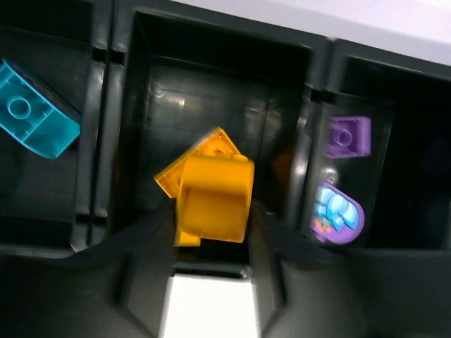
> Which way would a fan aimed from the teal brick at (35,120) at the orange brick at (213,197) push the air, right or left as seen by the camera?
right
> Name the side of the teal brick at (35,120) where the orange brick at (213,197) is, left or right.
right
